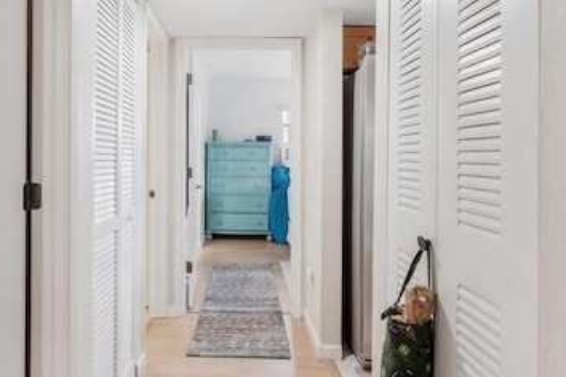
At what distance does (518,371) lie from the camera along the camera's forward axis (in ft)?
2.93

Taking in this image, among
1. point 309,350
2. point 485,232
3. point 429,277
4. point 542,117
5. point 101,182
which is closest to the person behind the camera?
point 542,117

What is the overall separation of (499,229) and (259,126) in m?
6.15

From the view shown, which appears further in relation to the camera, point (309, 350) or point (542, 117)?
point (309, 350)

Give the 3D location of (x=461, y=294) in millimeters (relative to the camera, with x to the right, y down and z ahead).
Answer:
(388, 231, 1121)

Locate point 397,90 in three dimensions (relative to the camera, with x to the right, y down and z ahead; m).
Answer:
(0.36, -0.32, 1.54)

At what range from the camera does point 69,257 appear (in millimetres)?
1538

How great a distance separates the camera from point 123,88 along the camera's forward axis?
7.25ft

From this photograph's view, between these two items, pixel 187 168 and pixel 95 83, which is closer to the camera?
pixel 95 83

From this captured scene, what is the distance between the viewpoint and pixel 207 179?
6.50 m

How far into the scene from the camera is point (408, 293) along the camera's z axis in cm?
128

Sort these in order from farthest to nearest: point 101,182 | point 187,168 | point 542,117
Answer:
point 187,168, point 101,182, point 542,117

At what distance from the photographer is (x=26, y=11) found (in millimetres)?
1416

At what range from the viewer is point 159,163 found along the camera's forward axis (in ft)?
11.0

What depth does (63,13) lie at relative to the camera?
1.46 m

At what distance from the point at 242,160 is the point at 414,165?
520 cm

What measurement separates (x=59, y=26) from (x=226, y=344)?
224cm

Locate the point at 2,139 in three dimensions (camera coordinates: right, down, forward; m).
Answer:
(-0.85, -0.15, 1.37)

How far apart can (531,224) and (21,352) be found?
145 cm

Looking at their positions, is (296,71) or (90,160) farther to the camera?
(296,71)

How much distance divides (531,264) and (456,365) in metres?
0.41

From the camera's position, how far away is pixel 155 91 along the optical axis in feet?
11.1

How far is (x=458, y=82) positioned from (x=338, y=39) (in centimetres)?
189
